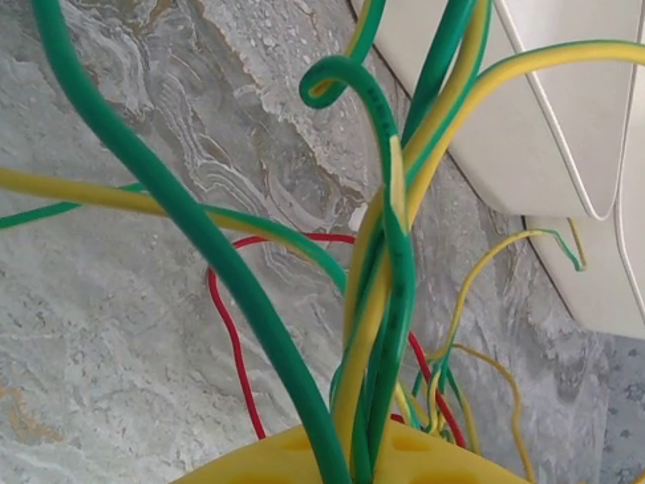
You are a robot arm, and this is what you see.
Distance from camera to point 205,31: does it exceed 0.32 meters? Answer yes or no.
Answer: no
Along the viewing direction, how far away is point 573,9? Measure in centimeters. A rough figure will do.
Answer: 45 centimeters
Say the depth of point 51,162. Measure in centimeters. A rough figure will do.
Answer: 15 centimeters
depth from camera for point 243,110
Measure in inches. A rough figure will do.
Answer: 8 inches
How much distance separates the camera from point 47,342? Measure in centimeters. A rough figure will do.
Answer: 15 centimeters
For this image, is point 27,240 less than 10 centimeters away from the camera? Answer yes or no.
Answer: no
